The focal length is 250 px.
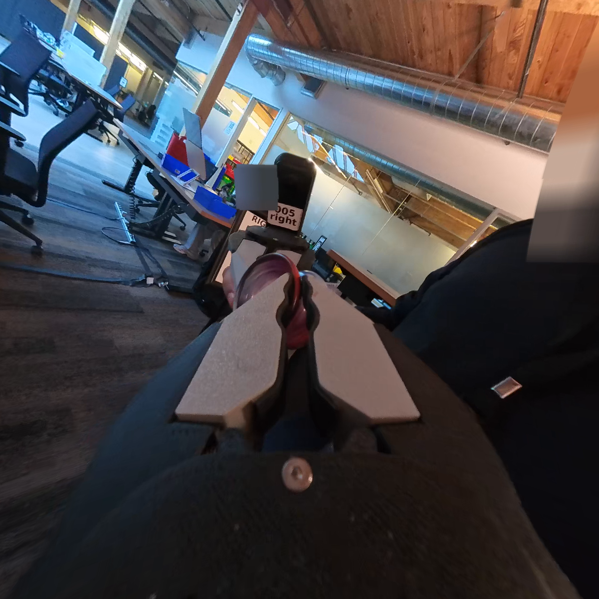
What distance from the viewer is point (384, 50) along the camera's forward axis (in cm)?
333.8

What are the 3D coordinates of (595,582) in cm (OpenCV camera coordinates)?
(15.5, 14.8, 13.1)

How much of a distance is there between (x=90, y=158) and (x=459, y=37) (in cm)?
488.9

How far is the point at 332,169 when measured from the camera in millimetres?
4236

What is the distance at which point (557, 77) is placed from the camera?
2.304 meters

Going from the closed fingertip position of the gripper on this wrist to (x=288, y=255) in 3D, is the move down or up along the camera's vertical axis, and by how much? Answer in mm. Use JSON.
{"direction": "up", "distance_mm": 29}

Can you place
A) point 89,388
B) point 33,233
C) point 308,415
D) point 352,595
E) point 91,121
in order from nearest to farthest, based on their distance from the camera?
point 352,595
point 308,415
point 89,388
point 91,121
point 33,233

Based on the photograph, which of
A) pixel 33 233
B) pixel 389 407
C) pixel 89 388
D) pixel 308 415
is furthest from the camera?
pixel 33 233

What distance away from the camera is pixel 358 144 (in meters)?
3.711

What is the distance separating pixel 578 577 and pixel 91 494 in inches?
9.38

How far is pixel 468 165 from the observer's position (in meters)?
2.887

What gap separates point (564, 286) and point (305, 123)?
5206mm

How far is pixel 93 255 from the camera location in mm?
1951

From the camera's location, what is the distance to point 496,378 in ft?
0.719

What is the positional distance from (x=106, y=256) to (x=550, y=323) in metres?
2.575

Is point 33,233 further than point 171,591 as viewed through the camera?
Yes

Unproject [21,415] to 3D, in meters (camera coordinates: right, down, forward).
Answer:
(-1.042, 0.435, 0.942)

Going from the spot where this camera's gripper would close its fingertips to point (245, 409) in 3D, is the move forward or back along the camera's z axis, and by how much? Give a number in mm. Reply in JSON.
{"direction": "back", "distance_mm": 86}

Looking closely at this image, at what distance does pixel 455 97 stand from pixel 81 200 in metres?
3.623

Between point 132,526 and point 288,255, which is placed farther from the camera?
point 288,255

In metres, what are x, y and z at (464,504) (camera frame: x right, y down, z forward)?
(0.030, 0.037, 0.046)

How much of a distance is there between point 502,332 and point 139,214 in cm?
379.4

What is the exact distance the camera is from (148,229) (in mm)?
2887

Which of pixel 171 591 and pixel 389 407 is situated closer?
pixel 171 591

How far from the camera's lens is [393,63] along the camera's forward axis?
135.90 inches

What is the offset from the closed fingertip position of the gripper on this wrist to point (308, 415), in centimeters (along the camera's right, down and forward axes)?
(1.1, 15.7, 15.4)

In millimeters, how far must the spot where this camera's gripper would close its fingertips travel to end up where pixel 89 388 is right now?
1463
